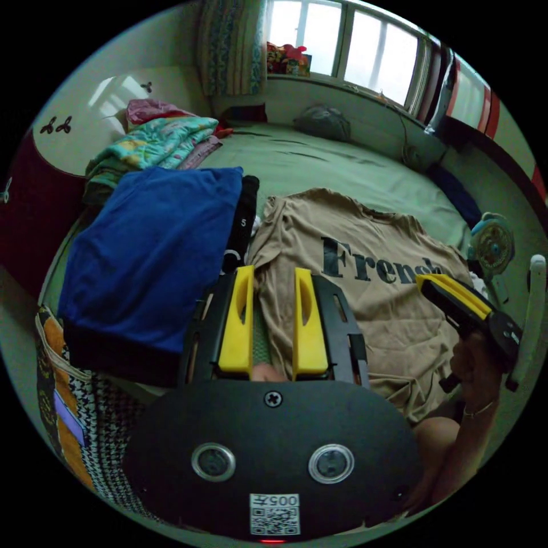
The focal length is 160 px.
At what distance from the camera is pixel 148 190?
26.6 centimetres

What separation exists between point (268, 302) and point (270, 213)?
10.00 inches

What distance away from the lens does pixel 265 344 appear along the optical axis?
1.112 feet

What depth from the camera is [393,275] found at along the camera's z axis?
1.450 ft

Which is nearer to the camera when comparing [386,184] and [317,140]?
[386,184]

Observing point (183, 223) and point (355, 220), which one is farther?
point (355, 220)

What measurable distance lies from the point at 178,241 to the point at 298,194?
46.6cm

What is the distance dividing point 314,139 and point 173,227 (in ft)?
5.03

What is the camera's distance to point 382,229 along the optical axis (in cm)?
53.4

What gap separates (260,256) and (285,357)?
0.767 feet

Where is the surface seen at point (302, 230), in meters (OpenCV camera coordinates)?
(0.079, -0.146, 0.469)

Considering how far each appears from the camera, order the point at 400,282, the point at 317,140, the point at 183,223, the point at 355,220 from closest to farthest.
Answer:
the point at 183,223, the point at 400,282, the point at 355,220, the point at 317,140

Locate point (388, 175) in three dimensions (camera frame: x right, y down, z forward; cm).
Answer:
(86.9, -80.1, 90.5)

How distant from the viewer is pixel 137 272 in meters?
0.22

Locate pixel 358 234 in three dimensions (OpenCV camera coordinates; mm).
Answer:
(285, -156, 503)

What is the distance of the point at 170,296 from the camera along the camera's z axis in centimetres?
24.5

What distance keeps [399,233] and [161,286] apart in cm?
81.2

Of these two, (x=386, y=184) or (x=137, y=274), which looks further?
(x=386, y=184)

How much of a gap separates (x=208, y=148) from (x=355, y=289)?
111.8 centimetres

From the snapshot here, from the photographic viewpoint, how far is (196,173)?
0.32 metres

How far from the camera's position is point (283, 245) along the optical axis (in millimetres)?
434

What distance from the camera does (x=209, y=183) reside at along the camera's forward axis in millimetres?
310

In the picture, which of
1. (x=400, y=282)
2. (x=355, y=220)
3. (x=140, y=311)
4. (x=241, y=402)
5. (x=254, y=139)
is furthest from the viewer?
(x=254, y=139)
